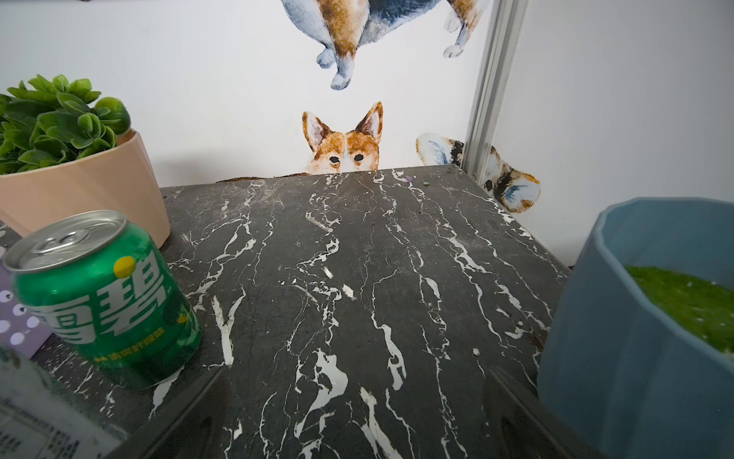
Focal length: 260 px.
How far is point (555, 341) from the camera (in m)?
0.152
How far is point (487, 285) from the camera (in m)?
0.261
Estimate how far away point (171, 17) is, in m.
0.368
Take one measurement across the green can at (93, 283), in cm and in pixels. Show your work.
Real size ≈ 12.0 cm
Edges: (56, 222), (154, 384)
Size in the image = sqrt((154 - 56)^2 + (384 - 222)^2) = 189 px
